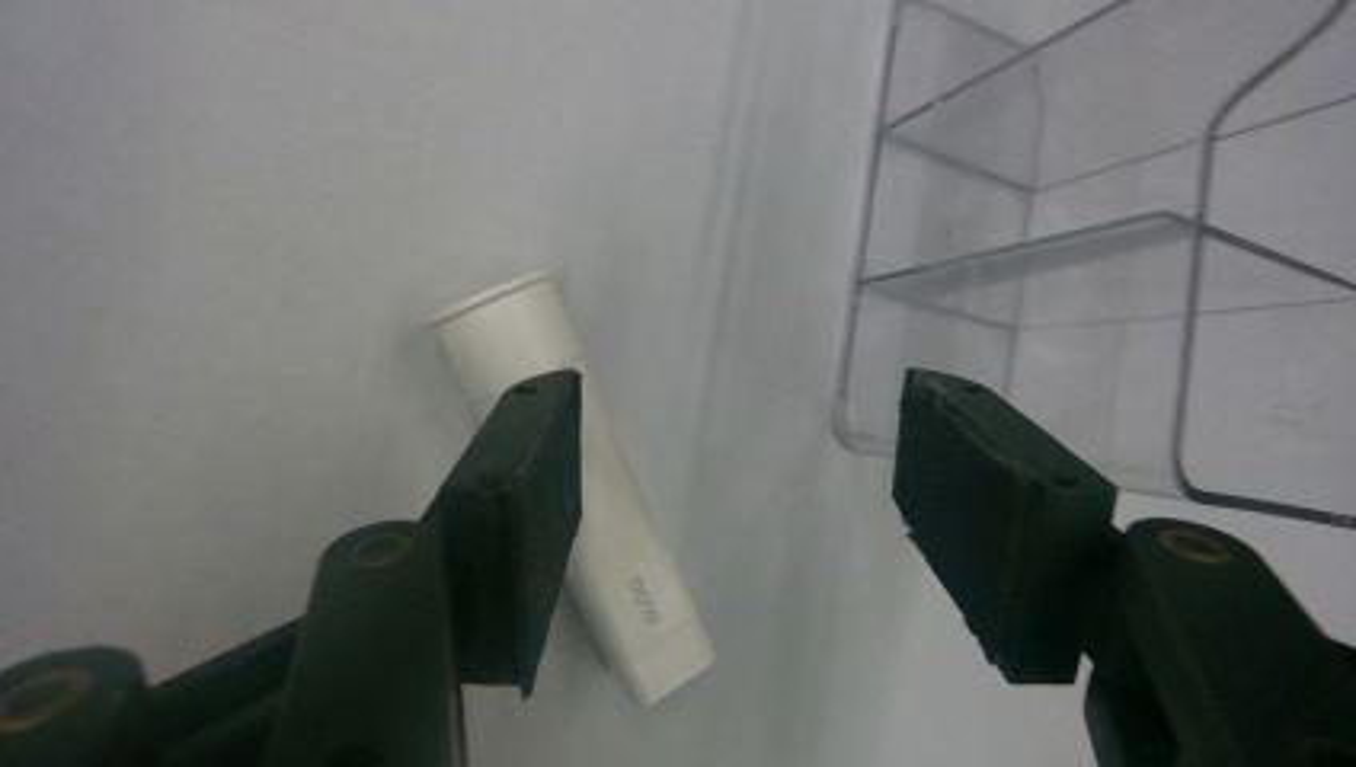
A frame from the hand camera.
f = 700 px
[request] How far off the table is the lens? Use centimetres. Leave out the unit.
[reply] 15.4
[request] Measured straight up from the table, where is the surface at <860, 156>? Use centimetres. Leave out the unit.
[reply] 0.0
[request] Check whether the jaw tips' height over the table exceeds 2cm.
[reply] yep
